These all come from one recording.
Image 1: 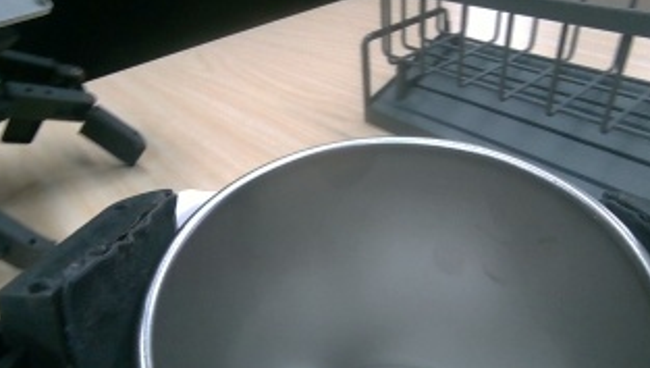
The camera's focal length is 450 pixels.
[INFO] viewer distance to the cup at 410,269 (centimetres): 10.1
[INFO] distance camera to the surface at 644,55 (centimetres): 38.7
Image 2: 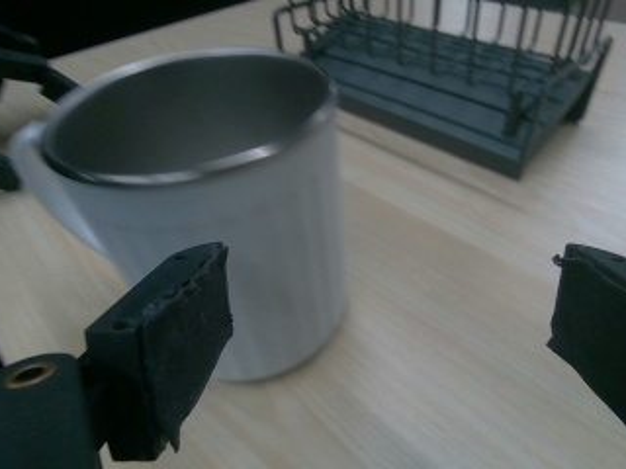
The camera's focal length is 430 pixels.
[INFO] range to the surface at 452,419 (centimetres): 15.3
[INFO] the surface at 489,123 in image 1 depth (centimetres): 27.7
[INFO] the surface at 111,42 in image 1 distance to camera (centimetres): 75.3
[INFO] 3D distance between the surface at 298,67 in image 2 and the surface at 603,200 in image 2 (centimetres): 19.4
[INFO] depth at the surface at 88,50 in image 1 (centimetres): 73.3
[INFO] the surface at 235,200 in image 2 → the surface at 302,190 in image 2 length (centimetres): 2.1
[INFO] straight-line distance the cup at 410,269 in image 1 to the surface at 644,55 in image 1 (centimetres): 41.3
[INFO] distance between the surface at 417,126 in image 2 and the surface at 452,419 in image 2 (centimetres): 20.1
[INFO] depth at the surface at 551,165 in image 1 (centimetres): 24.1
